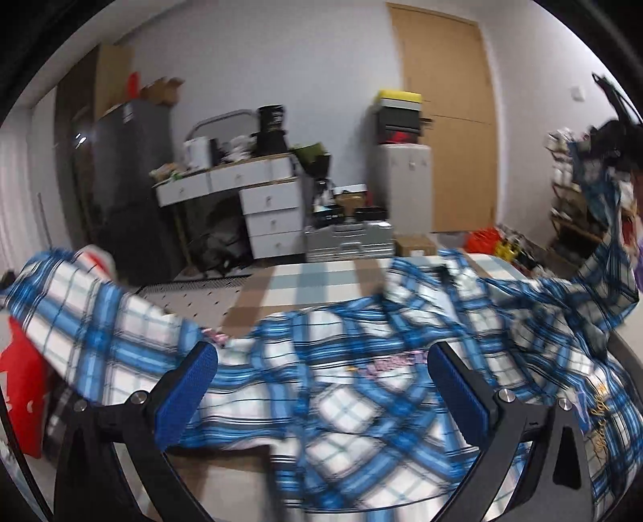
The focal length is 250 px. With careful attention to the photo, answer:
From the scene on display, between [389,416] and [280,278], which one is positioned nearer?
[389,416]

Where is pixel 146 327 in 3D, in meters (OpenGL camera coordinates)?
(-0.160, -0.049, -0.177)

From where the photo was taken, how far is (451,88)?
4.315 feet

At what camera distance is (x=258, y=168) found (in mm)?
1280

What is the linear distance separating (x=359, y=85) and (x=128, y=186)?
5.943 ft

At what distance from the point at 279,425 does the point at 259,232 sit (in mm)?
1375

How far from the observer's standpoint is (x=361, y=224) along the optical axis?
1.154 m

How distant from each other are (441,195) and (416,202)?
67.8 centimetres

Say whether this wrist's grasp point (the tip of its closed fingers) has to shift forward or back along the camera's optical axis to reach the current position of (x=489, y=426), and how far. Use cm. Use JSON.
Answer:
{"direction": "back", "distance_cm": 7.9}

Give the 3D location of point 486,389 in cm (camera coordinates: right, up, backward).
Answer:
(5.8, -4.1, -6.6)

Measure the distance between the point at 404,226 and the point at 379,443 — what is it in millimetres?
1326

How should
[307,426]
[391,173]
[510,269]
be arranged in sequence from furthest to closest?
[391,173], [510,269], [307,426]

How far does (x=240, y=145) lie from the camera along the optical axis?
4.436ft

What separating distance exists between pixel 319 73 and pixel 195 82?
995 millimetres

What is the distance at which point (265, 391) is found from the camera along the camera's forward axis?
0.211m

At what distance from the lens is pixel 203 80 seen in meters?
1.314

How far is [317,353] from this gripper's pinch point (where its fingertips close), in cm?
17.4

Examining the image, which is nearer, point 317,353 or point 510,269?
point 317,353

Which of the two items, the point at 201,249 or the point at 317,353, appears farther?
the point at 201,249

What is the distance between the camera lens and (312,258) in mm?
1250

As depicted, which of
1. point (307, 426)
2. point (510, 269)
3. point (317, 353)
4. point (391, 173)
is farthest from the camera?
point (391, 173)

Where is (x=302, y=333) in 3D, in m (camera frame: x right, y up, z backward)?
(-0.028, -0.077, -0.313)

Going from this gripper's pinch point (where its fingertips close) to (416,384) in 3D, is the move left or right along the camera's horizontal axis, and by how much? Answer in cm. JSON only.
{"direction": "right", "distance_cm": 10.4}

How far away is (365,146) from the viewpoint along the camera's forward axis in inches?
63.48

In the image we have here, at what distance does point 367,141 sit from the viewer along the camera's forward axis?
1.593 meters

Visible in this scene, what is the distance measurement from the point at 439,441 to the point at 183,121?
2.280 m

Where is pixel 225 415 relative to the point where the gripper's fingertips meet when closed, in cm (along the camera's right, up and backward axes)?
(-8.4, -8.7, -4.3)
